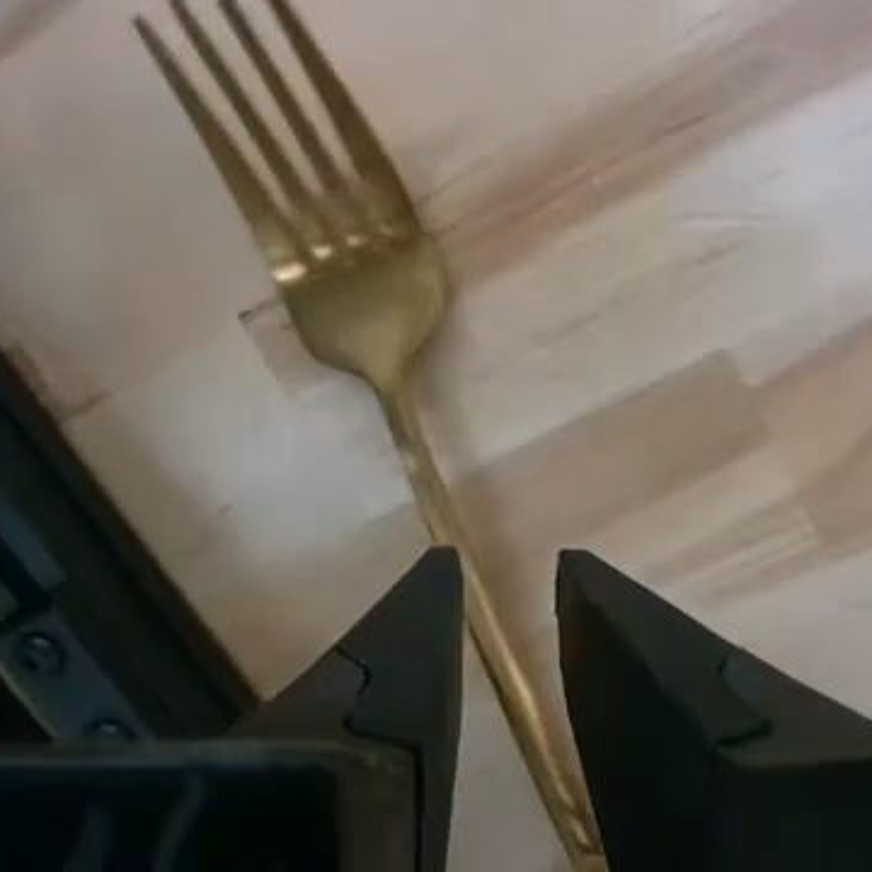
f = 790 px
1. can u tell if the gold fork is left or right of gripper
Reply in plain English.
Going by the photo, left.
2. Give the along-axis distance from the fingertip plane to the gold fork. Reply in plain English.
Estimated 34 mm.
